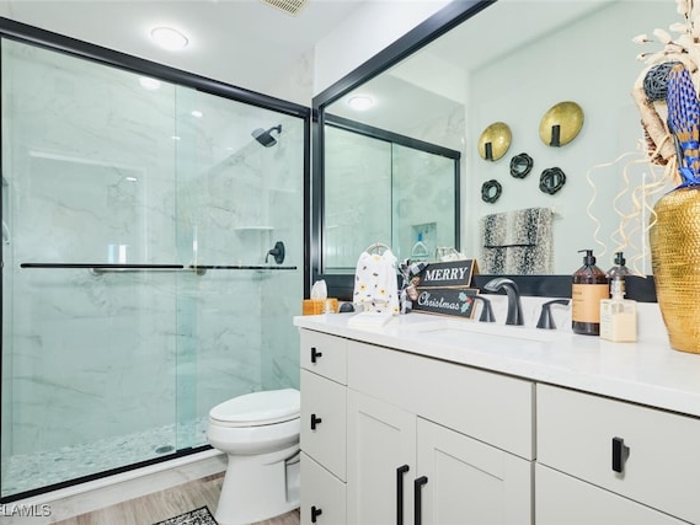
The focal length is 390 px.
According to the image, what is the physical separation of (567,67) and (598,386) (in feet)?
3.32

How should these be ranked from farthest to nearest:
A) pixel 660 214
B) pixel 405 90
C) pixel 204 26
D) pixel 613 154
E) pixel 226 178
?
pixel 226 178, pixel 204 26, pixel 405 90, pixel 613 154, pixel 660 214

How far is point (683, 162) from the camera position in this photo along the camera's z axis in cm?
78

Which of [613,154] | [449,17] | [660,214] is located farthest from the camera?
[449,17]

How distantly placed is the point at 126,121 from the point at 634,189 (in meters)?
2.68

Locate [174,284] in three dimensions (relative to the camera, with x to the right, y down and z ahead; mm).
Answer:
(-1122, 142, 2496)

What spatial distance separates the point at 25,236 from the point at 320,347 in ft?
5.88

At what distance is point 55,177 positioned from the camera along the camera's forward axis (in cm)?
224

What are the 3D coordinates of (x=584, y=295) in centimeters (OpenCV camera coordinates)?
(60, 9, 98)

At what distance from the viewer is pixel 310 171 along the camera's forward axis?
2368mm

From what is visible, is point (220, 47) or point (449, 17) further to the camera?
point (220, 47)

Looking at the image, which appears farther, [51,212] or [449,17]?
[51,212]

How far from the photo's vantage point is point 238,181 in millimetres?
2564

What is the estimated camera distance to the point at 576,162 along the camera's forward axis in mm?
1132

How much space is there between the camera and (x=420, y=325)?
1.26 meters

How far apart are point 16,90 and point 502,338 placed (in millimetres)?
2456

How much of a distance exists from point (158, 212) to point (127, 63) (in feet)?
3.22

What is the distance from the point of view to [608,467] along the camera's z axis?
0.59 metres

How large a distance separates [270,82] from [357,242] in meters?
1.45

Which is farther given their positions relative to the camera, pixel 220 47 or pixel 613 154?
pixel 220 47

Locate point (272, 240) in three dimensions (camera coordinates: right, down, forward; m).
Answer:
(-0.50, -0.14, 2.52)

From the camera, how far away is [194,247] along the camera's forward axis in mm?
2394

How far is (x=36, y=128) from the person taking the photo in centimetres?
213
